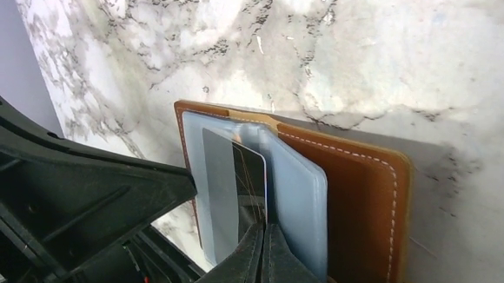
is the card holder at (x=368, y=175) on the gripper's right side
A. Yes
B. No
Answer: A.
